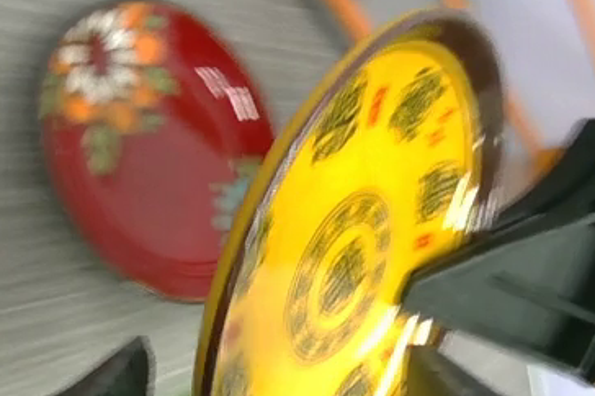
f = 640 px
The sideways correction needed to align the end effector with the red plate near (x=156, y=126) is 6.8 cm to the left.
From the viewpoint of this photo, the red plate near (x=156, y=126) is 33.2 cm away.
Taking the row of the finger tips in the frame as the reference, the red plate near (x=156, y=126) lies above it.
